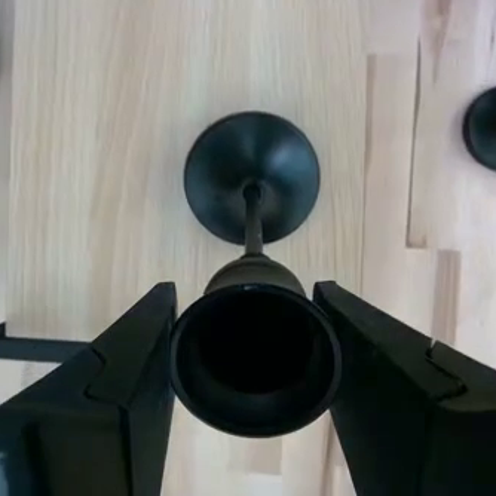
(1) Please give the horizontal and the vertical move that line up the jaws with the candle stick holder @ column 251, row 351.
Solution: 0.2 cm to the left, then 0.3 cm down
